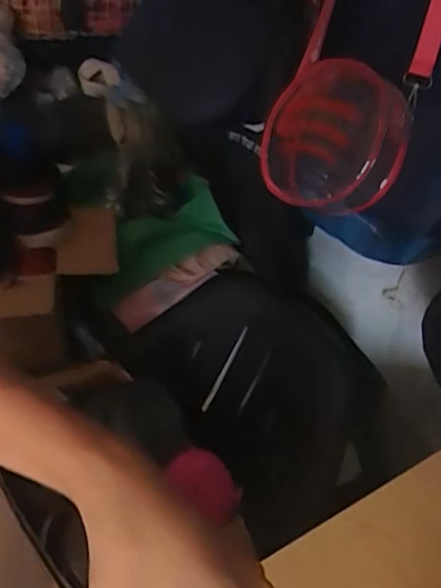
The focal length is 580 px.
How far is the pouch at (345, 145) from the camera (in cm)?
80.5
